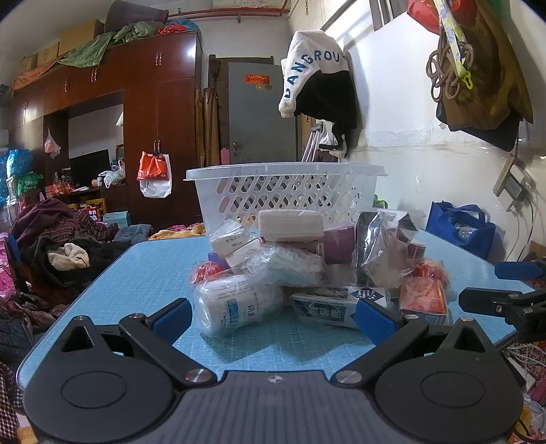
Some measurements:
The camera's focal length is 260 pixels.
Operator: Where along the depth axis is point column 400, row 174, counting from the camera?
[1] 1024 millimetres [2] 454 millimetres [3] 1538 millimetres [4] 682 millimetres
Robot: 1
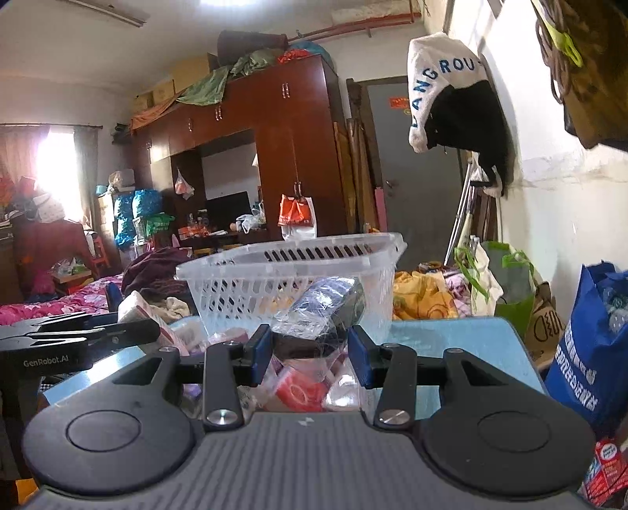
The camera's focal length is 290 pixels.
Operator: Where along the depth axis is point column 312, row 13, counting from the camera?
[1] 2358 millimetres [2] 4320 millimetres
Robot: 1
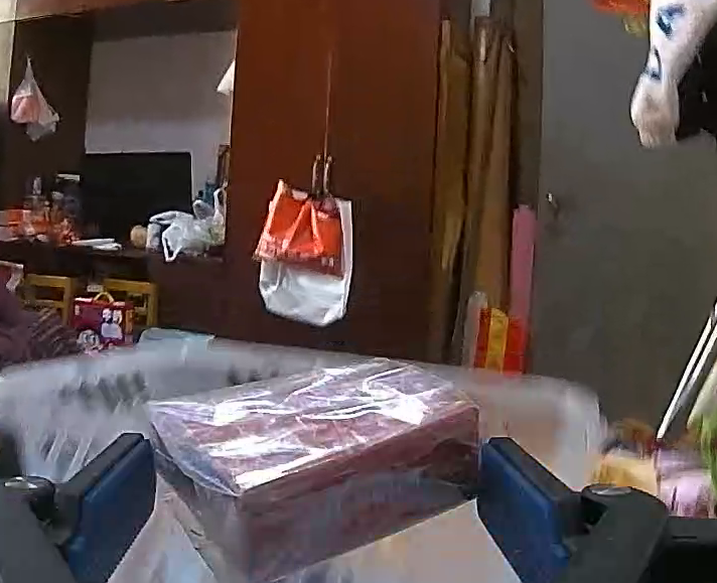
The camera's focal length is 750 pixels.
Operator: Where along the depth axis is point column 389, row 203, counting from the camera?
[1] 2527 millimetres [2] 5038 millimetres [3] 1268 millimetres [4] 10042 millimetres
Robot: 1
